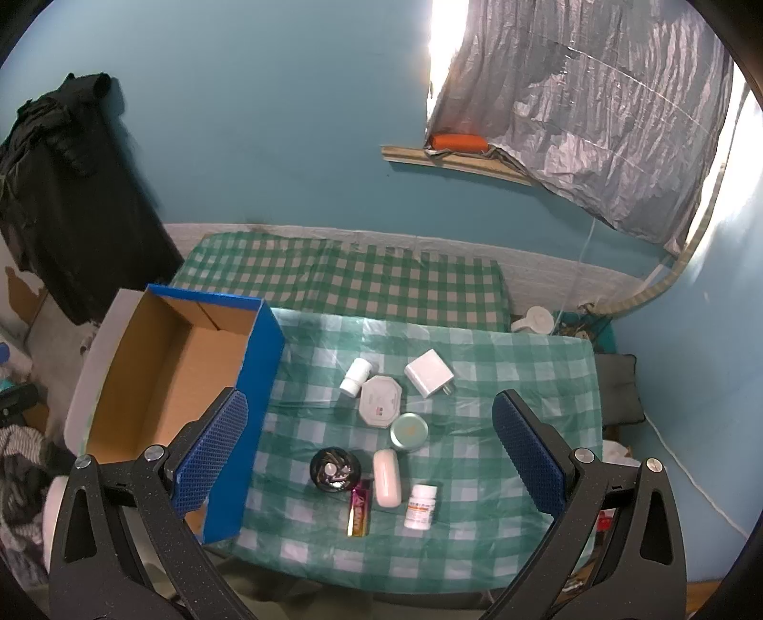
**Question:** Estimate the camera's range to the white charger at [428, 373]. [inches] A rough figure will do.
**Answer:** I'd say 15 in.

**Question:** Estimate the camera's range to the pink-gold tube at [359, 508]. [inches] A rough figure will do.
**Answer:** I'd say 12 in.

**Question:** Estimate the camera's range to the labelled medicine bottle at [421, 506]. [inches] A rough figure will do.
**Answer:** I'd say 11 in.

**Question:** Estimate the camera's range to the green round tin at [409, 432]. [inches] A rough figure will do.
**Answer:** I'd say 12 in.

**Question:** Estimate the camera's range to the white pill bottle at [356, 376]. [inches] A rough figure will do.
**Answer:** I'd say 15 in.

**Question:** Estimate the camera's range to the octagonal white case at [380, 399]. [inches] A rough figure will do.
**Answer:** I'd say 15 in.

